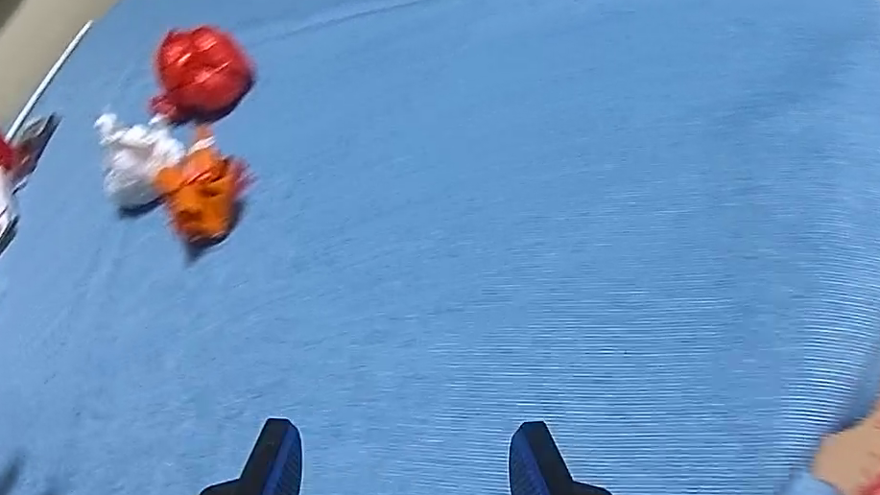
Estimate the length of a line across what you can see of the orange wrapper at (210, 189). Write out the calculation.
True size ≈ 4.8 cm
Edge pixels: (170, 220), (243, 165)
Apparent size = √((243 − 170)² + (220 − 165)²) = 91 px
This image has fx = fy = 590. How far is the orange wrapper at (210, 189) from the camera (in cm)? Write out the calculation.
Depth = focal length × true size ÷ apparent size = 590 × 4.8 ÷ 91 = 31.1 cm
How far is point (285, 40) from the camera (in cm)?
40.3
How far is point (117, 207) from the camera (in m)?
0.37
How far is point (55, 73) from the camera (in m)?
0.64
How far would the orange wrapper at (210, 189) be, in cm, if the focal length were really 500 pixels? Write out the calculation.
Depth = focal length × true size ÷ apparent size = 500 × 4.8 ÷ 91 = 26.4 cm
